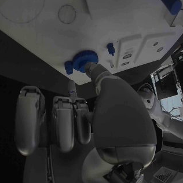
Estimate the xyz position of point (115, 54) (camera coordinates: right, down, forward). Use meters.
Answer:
(0.062, -0.076, 0.187)

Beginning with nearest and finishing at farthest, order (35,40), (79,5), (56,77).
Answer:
(79,5) < (35,40) < (56,77)

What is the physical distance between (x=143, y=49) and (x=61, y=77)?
255 mm

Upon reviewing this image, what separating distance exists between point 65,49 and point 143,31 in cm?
16.2

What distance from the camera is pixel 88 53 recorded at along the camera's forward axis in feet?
0.50

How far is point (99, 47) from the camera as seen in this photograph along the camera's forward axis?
0.508 feet

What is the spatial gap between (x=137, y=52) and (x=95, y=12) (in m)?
0.17

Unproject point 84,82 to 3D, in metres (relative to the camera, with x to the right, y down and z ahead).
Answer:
(-0.030, -0.030, 0.321)

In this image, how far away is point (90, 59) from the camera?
6.39 inches

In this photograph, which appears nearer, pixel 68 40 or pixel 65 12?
pixel 65 12

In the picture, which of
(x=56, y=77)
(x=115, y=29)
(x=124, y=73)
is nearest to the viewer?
(x=115, y=29)

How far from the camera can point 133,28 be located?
11.6cm

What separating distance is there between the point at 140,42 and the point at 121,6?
10.9cm

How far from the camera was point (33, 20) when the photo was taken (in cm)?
6.7

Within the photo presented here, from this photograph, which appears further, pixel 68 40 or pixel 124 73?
pixel 124 73

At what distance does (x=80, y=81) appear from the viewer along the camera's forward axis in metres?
0.31

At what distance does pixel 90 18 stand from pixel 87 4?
0.03 metres

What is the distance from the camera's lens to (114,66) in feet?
0.81

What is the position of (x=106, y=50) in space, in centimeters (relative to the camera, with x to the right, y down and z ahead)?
(3.6, -7.5, 16.8)

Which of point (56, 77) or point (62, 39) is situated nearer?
point (62, 39)

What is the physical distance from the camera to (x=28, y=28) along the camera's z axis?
0.234ft

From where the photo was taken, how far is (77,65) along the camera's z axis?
0.17 meters

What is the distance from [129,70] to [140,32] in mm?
213
